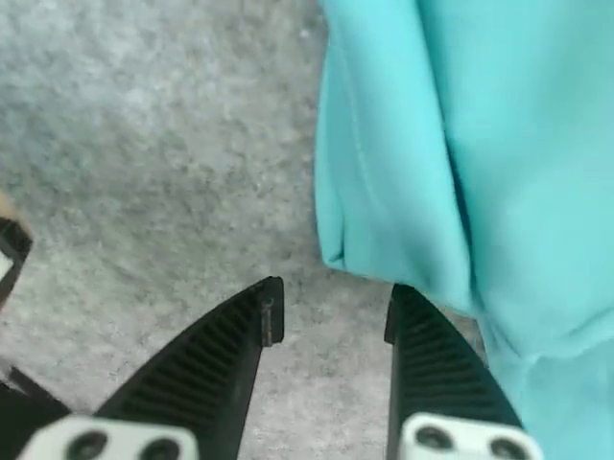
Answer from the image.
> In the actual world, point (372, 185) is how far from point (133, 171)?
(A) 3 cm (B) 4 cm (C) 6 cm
(C) 6 cm
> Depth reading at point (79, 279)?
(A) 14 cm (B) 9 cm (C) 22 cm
(A) 14 cm
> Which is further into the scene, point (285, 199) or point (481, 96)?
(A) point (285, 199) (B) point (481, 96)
(A) point (285, 199)
